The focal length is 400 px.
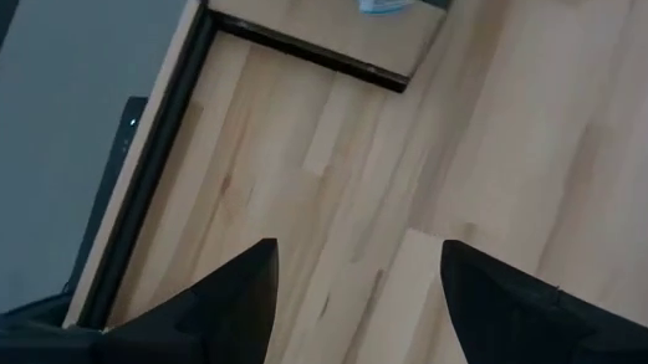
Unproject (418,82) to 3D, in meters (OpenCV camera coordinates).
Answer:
(0.095, -0.100, 0.406)

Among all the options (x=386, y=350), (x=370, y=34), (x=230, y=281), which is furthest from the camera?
(x=386, y=350)

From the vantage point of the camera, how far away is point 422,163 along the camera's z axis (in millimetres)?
401

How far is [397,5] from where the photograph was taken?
1.160ft

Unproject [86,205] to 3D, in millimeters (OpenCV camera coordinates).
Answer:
(-742, 74, 1258)

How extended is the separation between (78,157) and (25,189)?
201 mm

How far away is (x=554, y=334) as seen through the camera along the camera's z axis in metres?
0.06

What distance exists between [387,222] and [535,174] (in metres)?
0.15

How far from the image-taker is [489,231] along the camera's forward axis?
0.40 meters

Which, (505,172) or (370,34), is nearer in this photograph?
(370,34)

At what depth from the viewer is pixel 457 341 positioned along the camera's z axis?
390 mm

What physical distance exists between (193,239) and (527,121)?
0.36 m

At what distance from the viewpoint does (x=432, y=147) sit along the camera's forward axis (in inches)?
15.83

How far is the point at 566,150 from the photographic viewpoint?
396 millimetres

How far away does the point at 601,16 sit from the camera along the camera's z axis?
40.2cm

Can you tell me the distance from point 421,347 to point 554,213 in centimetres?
18.7

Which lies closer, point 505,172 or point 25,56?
point 505,172

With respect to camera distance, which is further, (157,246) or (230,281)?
(157,246)

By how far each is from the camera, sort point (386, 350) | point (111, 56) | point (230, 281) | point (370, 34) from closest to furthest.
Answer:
point (230, 281)
point (370, 34)
point (386, 350)
point (111, 56)

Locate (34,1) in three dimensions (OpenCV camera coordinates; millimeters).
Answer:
(-934, -581, 1311)

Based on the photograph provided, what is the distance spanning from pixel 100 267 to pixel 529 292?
1.363 ft

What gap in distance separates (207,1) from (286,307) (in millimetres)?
298

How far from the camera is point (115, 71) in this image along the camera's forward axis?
1.28 metres
